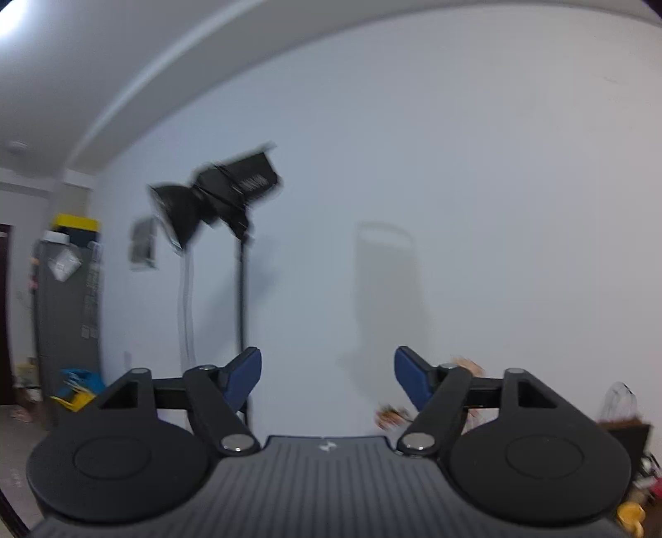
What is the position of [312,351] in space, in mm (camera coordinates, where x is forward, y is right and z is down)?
(1037, -60, 256)

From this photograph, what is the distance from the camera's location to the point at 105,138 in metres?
1.560

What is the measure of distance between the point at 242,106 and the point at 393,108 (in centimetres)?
73.0

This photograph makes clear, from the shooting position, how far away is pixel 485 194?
30.72 inches

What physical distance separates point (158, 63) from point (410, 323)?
1.656m

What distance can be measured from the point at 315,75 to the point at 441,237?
816 millimetres

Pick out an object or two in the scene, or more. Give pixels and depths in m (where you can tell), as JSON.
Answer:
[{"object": "dark paper bag", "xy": [629, 434]}, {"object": "stand", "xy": [242, 296], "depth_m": 0.757}, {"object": "yellow mug", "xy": [632, 517]}, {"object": "grey cabinet", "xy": [65, 327], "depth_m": 1.591}]

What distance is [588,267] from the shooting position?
0.629 metres

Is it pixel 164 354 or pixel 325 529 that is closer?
pixel 325 529

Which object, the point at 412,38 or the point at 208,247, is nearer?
the point at 412,38

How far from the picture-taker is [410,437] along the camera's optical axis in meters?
0.062

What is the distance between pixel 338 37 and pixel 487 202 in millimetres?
918

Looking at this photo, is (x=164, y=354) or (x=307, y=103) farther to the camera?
(x=164, y=354)

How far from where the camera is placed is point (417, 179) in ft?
2.875

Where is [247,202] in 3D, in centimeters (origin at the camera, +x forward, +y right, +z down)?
(71.3, -19.9, -17.9)

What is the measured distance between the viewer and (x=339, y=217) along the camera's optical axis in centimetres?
100.0

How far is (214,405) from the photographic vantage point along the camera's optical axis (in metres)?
0.074

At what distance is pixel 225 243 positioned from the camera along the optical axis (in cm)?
124.6
